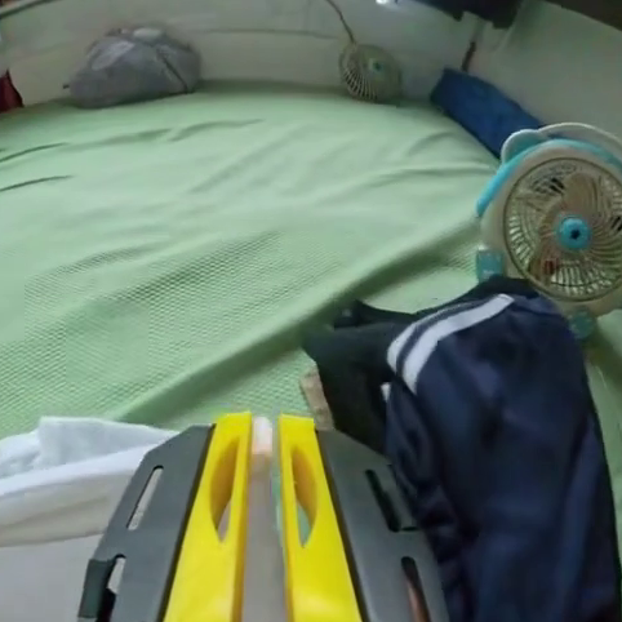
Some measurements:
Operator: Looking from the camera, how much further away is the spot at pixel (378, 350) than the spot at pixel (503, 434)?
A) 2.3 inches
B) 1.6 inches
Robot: A) 2.3 inches
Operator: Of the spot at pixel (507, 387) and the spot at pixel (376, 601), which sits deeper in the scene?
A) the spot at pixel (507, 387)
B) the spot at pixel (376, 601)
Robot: A) the spot at pixel (507, 387)
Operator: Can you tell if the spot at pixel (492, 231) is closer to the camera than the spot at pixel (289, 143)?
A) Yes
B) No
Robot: A) Yes
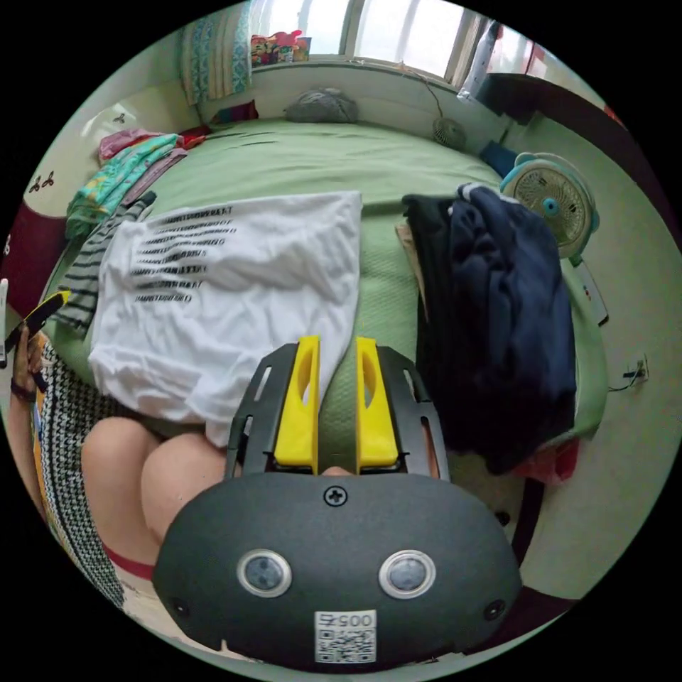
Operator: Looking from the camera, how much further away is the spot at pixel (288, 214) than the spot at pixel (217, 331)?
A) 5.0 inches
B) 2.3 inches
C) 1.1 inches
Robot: B) 2.3 inches
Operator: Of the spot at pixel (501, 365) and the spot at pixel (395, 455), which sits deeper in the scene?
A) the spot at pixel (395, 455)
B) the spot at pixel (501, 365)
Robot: B) the spot at pixel (501, 365)
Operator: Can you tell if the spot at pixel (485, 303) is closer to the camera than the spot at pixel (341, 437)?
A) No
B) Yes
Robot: B) Yes
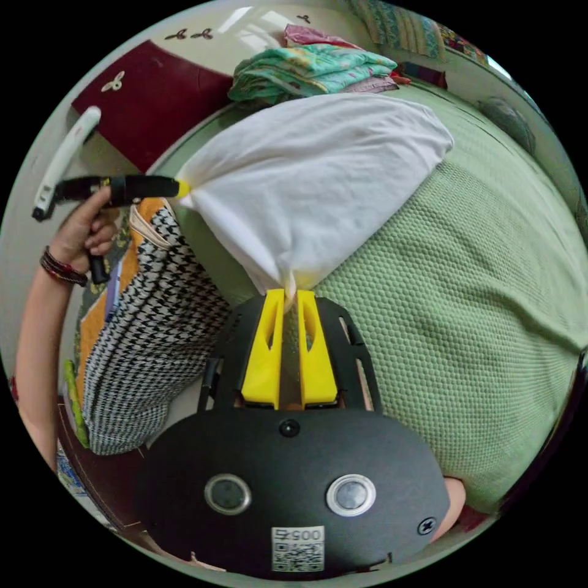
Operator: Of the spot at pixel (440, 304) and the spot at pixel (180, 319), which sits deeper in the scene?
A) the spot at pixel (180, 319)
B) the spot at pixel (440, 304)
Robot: A) the spot at pixel (180, 319)
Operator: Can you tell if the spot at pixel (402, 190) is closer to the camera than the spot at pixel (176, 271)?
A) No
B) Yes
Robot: B) Yes
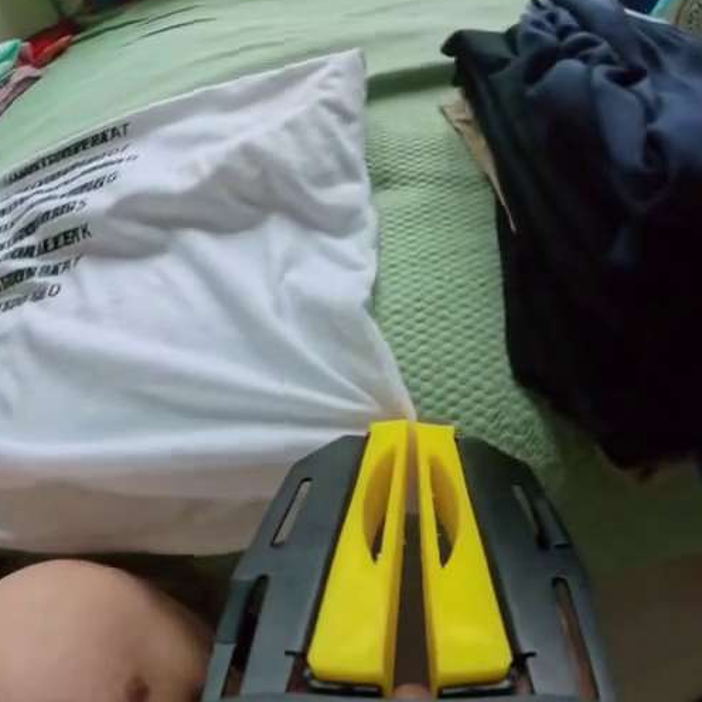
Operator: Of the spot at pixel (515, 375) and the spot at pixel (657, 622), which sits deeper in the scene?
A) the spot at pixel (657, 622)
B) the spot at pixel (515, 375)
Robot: A) the spot at pixel (657, 622)
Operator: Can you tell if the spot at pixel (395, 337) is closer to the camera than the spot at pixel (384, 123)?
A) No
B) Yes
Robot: B) Yes
